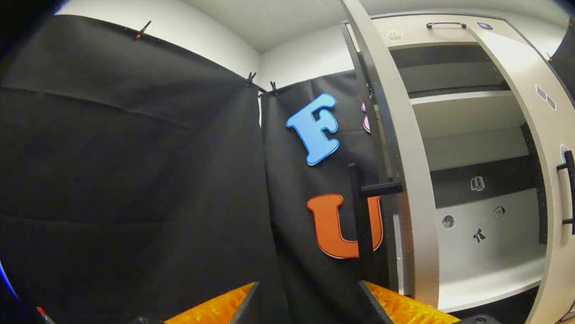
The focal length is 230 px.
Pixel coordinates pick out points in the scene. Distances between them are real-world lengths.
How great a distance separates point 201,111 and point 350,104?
2.193ft

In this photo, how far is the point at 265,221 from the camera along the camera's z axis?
0.921 meters

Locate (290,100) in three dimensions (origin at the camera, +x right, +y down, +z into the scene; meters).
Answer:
(0.010, -0.356, 1.106)

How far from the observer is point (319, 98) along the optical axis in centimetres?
105.3

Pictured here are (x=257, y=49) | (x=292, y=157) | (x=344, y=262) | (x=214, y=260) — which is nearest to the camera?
(x=214, y=260)

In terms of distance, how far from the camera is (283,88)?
113.8 cm

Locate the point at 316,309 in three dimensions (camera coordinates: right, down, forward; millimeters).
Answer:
(113, 761, 805)

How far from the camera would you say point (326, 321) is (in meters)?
0.772

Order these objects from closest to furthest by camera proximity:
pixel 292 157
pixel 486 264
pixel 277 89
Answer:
pixel 486 264 → pixel 292 157 → pixel 277 89

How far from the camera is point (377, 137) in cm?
35.7

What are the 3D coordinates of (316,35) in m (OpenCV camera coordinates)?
(0.202, -1.226, 1.598)

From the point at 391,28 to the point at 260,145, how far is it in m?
0.780

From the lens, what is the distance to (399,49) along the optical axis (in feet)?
1.292

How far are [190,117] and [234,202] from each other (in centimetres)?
38.7

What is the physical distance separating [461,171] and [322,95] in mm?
767

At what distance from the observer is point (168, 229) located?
559 mm

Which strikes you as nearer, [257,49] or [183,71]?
[183,71]

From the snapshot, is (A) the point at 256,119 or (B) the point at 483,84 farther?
(A) the point at 256,119

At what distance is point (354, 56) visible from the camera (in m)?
0.423

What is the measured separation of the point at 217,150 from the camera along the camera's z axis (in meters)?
0.806

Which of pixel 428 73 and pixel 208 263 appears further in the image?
pixel 208 263

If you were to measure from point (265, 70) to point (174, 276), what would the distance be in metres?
1.728

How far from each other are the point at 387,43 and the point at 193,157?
2.210 feet
